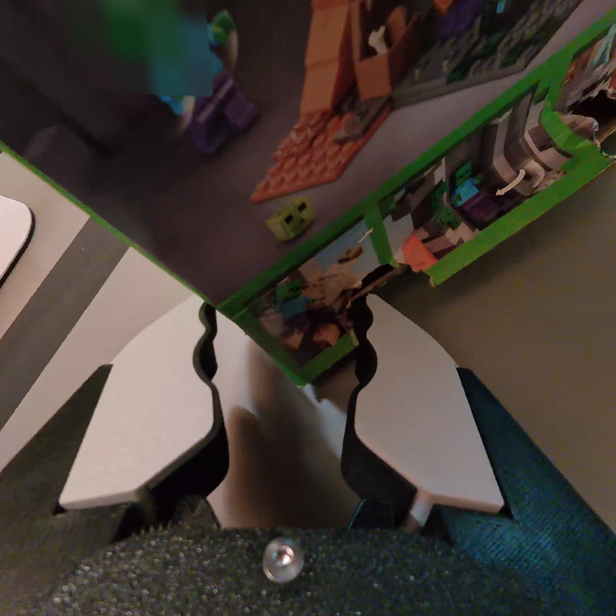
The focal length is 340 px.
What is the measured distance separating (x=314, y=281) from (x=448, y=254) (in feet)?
0.16

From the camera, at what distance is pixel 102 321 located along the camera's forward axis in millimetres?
189

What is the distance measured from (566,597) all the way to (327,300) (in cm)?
9.3

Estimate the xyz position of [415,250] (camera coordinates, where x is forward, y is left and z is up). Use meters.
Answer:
(0.129, -0.038, 0.021)

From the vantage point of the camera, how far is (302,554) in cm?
4.9

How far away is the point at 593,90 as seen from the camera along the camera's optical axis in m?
0.13

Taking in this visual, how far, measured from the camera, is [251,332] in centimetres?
11.5

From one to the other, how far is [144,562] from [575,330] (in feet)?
0.49

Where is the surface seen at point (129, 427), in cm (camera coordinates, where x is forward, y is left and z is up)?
(7.0, 3.8, -2.5)

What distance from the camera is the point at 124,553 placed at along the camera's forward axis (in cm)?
4.6

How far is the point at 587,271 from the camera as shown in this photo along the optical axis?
0.14 metres

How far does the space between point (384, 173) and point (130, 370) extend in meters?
0.09

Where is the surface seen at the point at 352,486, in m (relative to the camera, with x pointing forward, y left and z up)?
(0.075, -0.009, -0.040)

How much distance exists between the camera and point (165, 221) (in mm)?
73

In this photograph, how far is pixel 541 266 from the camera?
14.1 cm

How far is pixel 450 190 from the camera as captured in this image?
123 millimetres

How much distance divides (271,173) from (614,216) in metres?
0.14
